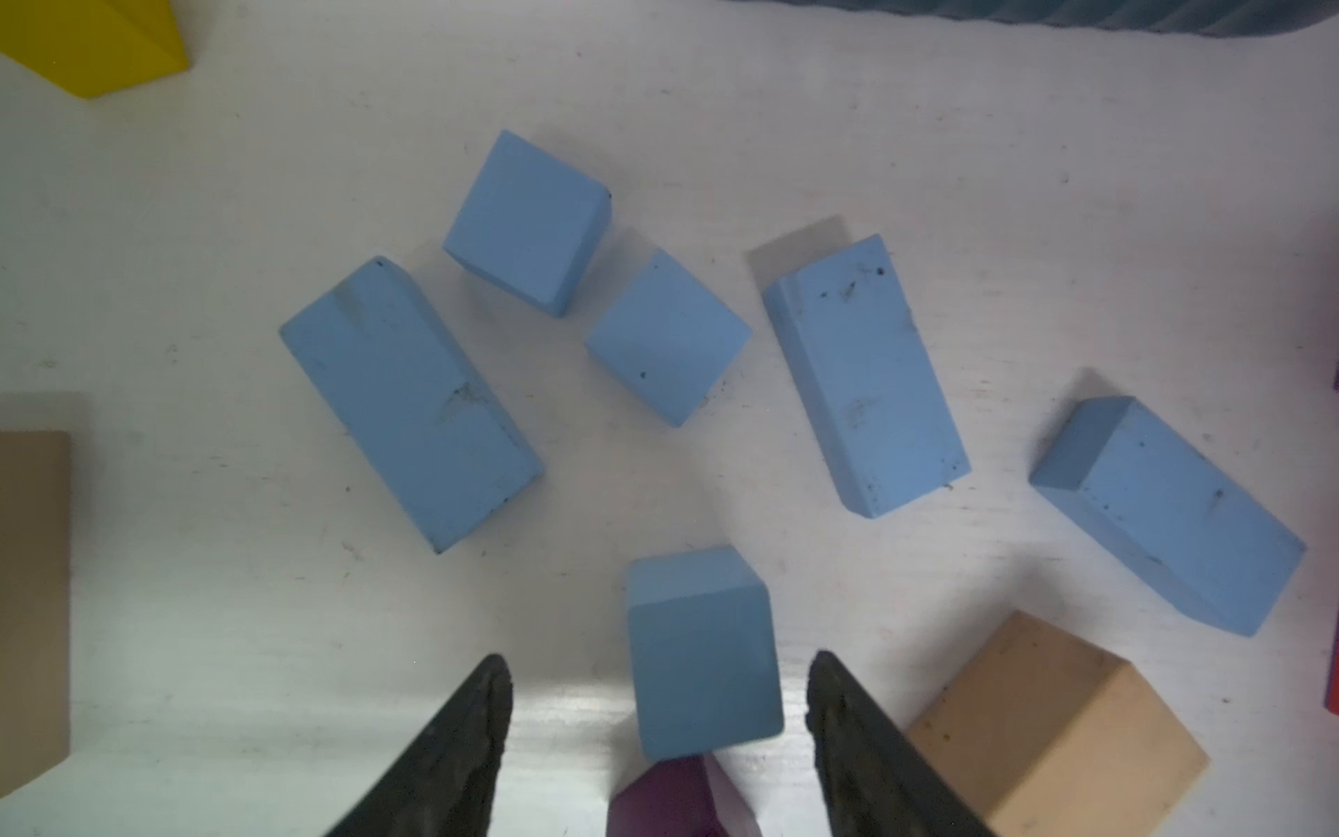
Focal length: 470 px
Someone directly in front of the camera, looking back at it, wants to face the blue bar. Should they turn left or right?
1. left
2. right
-> 2. right
Which direction, right or left in the image, do you nudge the blue bar to move it nearer the dark purple cube @ <666, 805>?
1. left
2. right
-> 2. right
If the screen darkens row by row starting at the bottom, which of the dark purple cube @ <666, 805> or the blue bar goes dark first?
1. the blue bar
2. the dark purple cube
-> 2. the dark purple cube
